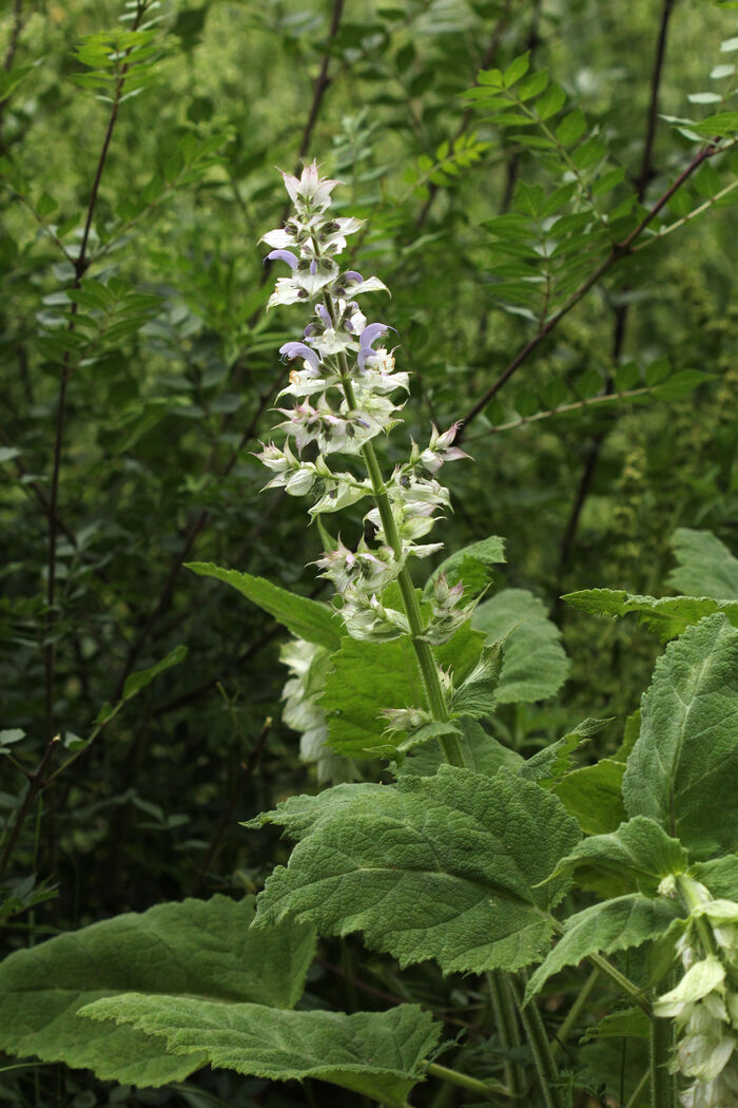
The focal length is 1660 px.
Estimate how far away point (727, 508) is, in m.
1.289
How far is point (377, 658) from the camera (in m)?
0.847
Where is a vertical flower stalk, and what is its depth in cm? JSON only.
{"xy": [352, 427], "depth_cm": 75.7}
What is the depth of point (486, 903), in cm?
75.3
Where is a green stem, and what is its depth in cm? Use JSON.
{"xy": [404, 576], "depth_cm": 77.5}
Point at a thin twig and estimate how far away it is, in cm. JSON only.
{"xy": [589, 283], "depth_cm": 109.3}
